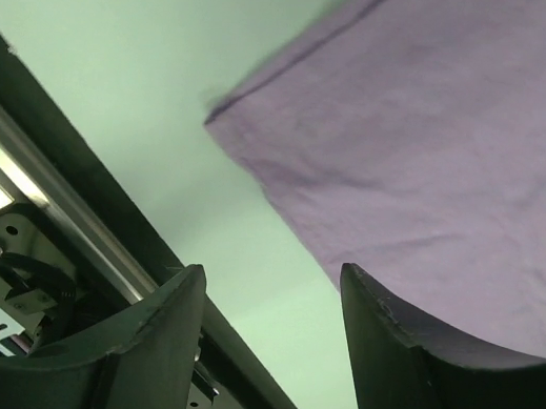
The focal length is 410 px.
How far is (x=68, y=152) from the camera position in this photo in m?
0.220

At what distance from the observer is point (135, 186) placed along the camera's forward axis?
217mm

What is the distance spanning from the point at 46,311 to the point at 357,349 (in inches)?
9.05

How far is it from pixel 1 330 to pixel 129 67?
21.4 centimetres

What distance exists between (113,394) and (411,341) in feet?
0.180

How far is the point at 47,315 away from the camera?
26.2 cm

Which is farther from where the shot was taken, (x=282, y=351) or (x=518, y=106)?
(x=282, y=351)

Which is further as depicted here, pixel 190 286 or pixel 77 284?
pixel 77 284

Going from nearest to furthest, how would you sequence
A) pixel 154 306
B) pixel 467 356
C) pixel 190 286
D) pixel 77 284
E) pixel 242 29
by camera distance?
1. pixel 467 356
2. pixel 154 306
3. pixel 190 286
4. pixel 242 29
5. pixel 77 284

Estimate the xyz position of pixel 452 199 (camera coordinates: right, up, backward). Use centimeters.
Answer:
(9.5, 0.2, -21.3)

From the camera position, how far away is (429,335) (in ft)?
0.258

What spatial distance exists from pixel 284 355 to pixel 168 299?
7.88 inches

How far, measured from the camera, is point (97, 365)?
59mm

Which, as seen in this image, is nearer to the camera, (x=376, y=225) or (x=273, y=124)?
(x=273, y=124)

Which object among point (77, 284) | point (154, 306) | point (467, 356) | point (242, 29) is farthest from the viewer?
point (77, 284)

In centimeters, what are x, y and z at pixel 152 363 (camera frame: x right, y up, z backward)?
(-2.6, -3.4, -8.3)

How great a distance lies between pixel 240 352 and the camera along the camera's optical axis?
11.26 inches

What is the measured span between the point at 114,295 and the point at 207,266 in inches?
2.64

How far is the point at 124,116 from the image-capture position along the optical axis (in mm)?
197

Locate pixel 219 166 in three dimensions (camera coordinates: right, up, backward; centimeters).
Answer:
(-2.9, 1.9, -20.9)

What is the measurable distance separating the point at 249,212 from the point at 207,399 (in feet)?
0.564

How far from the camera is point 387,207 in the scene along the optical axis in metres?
0.217

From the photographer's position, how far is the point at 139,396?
0.075m
